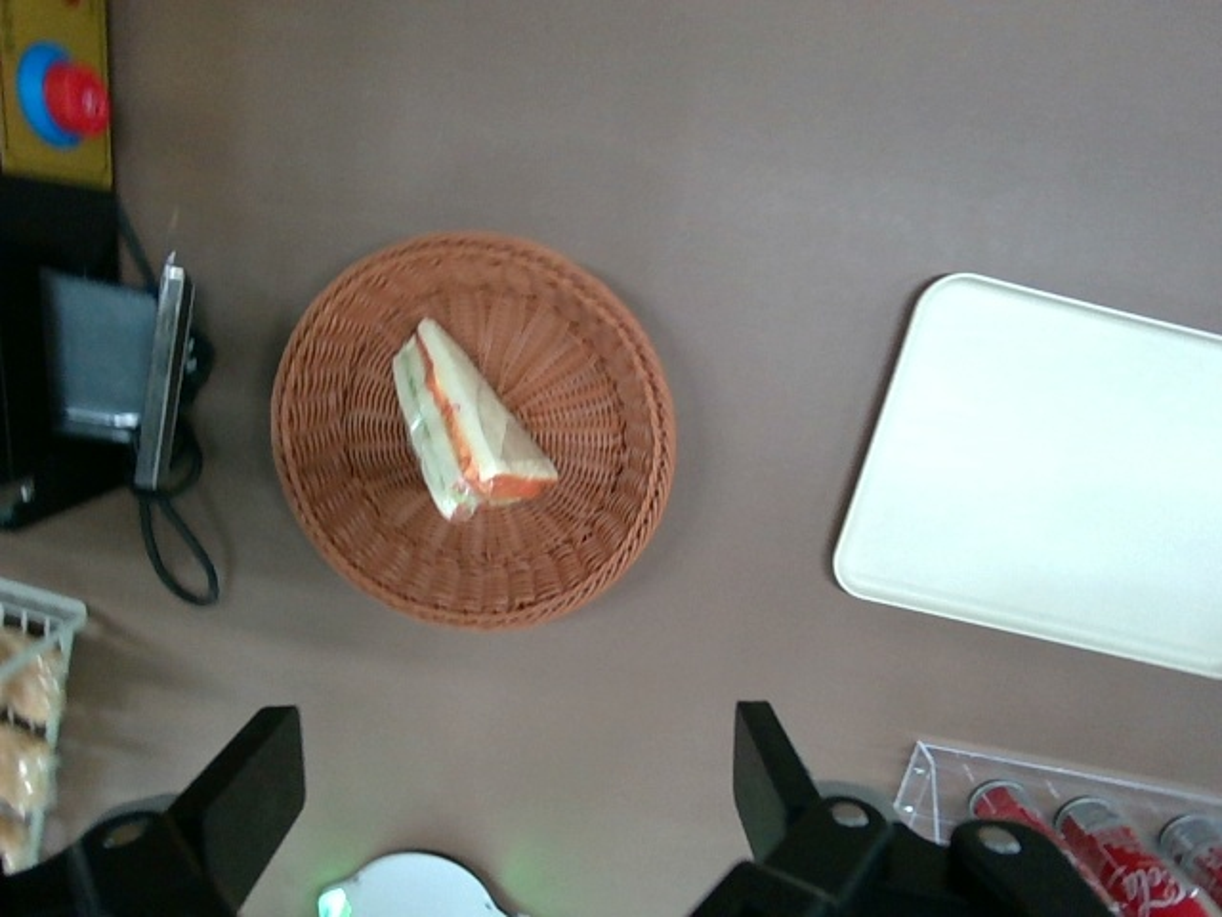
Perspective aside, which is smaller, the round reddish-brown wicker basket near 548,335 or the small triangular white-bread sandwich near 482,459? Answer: The small triangular white-bread sandwich
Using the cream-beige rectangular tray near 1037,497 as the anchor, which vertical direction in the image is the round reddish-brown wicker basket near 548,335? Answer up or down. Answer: Up
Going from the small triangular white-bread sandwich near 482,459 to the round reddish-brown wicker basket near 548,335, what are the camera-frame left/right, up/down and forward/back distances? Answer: Right by 3.4 centimeters, up by 9.3 centimeters and forward by 8.4 centimeters
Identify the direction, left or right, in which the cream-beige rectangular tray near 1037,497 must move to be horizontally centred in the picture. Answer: Left
